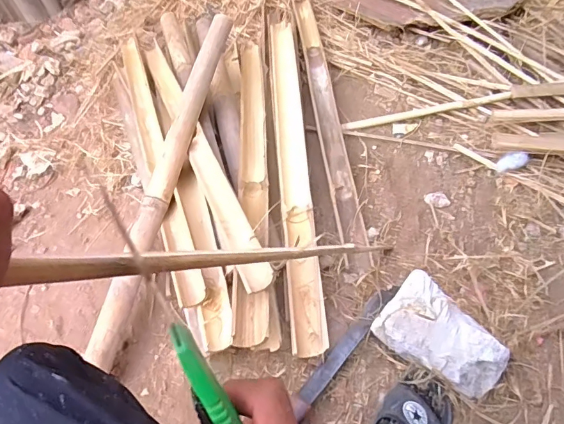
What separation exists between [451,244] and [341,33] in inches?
29.88

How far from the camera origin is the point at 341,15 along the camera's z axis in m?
1.35

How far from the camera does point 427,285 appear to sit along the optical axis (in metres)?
0.74

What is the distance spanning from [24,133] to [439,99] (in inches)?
46.14

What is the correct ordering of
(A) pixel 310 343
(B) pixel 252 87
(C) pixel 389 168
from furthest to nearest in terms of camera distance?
(B) pixel 252 87
(C) pixel 389 168
(A) pixel 310 343

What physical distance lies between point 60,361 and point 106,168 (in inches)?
29.29

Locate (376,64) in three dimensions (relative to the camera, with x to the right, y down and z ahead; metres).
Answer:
(0.274, -0.425, 1.254)

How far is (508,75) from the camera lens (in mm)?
1168

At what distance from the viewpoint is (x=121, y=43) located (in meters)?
1.36

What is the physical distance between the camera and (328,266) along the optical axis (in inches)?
34.11

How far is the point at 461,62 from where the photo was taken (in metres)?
1.24

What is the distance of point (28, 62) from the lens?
141.8 cm

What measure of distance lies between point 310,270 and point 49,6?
4.711 feet

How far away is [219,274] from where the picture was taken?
2.582 feet

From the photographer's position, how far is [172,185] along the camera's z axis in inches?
35.64

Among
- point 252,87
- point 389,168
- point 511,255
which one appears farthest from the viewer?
point 252,87

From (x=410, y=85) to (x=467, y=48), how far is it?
20.8 cm

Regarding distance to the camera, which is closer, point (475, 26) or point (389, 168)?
point (389, 168)

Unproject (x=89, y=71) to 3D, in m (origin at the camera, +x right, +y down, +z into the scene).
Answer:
(-0.624, -0.454, 1.406)

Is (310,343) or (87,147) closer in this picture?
(310,343)

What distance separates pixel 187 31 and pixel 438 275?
1043 millimetres

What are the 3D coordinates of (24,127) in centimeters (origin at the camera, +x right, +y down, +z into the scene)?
(-75.6, -24.9, 127.6)
